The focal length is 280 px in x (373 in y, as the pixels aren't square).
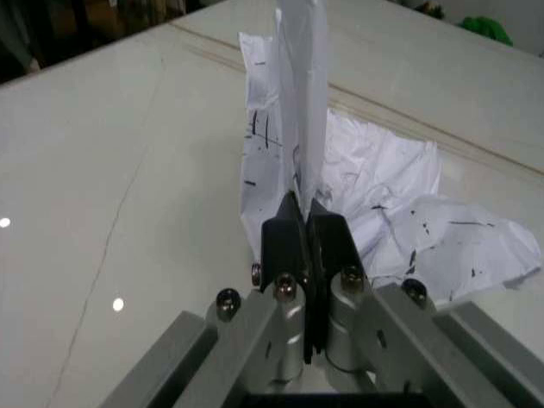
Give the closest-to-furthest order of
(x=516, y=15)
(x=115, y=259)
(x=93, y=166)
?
(x=115, y=259), (x=93, y=166), (x=516, y=15)

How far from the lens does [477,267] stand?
151 mm

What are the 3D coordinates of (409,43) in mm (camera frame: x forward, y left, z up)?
(426, -208, 183)

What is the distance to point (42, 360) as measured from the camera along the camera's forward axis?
0.358ft

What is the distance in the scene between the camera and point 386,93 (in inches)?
12.00

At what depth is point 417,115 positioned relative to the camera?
28.4cm

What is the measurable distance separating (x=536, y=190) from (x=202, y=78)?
0.299 m

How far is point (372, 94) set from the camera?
0.299 metres

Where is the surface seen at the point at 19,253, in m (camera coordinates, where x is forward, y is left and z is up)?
(0.134, 0.124, -0.018)

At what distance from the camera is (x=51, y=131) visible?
7.46 inches

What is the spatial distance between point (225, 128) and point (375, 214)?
4.85 inches

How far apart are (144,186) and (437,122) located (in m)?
0.275

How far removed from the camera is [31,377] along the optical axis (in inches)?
4.15

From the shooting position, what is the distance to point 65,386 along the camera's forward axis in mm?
105

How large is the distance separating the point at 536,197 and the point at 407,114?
115 millimetres

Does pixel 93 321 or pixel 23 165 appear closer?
pixel 93 321

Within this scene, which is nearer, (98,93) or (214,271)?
(214,271)
